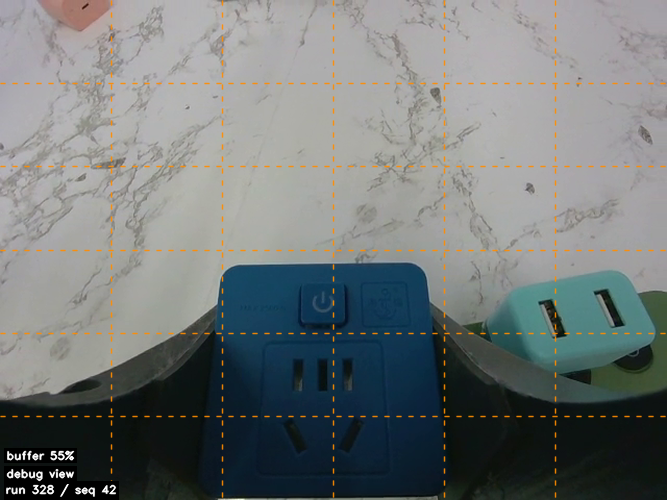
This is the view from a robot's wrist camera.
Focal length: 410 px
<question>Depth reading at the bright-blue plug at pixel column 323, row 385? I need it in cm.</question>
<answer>10.4 centimeters.</answer>
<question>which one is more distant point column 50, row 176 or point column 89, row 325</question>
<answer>I think point column 50, row 176.</answer>
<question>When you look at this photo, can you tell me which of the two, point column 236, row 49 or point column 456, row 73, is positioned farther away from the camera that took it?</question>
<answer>It's point column 236, row 49.</answer>
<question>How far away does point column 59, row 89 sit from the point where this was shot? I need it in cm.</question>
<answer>34.4 centimeters from the camera.</answer>
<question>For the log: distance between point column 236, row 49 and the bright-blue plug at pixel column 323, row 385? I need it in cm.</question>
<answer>They're about 31.6 centimeters apart.</answer>
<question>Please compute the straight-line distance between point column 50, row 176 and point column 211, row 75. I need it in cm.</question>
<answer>They're about 14.3 centimeters apart.</answer>
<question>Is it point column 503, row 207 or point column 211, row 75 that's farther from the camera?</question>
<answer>Farther: point column 211, row 75</answer>
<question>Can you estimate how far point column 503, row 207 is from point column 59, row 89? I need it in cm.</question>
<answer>Best guess: 36.7 centimeters.</answer>
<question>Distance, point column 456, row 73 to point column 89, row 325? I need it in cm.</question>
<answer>It's about 29.2 centimeters.</answer>
